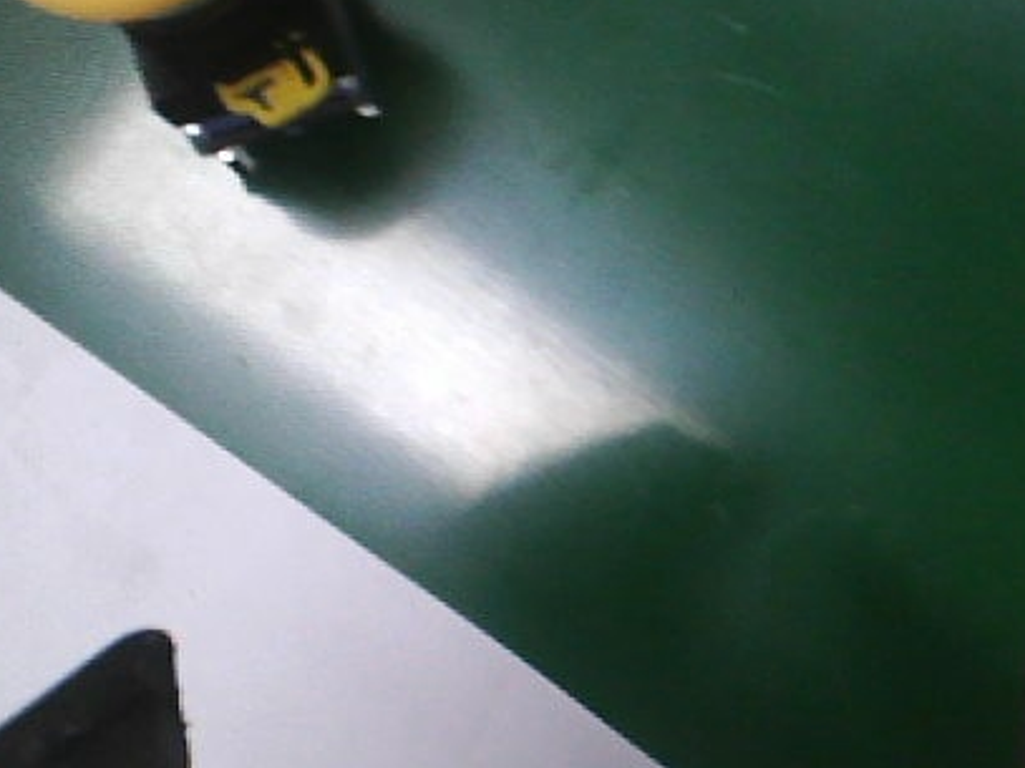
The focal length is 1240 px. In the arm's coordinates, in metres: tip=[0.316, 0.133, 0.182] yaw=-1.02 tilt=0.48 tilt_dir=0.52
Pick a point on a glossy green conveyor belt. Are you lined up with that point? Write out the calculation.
Glossy green conveyor belt: at (779, 313)
Where the gripper would land: (622, 636)
Offset right in the image ≈ 0.029 m
Offset up in the image ≈ 0.055 m
Image right, in the arm's axes = (cos(yaw), sin(yaw)) = (cos(-1.02), sin(-1.02)) = (0.523, -0.852)
Image up, in the arm's axes = (-sin(yaw), cos(yaw)) = (0.852, 0.523)
Move = offset right × image right + offset up × image up = 0.029 × (0.523, -0.852) + 0.055 × (0.852, 0.523) = (0.062, 0.004) m
Goal = tip + move = (0.316, 0.133) + (0.062, 0.004) = (0.378, 0.137) m
Length of the move = √(0.062² + 0.004²) = 0.062 m
Lined up (within 0.02 m)? 0.062 ≥ 0.02, so no
